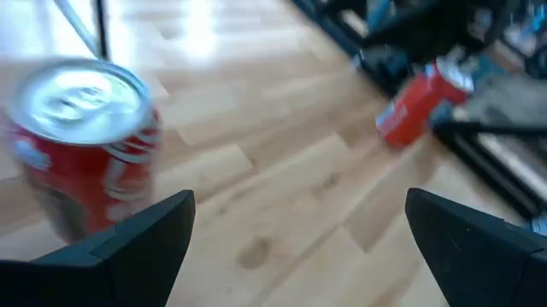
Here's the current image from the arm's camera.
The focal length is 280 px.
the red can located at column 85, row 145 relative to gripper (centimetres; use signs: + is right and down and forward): (-8.8, -2.1, +1.0)
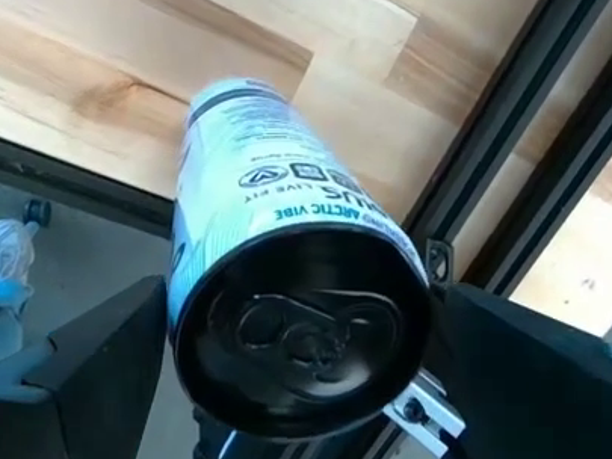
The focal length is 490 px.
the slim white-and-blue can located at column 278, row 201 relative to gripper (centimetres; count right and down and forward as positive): (-0.9, -2.5, -0.4)
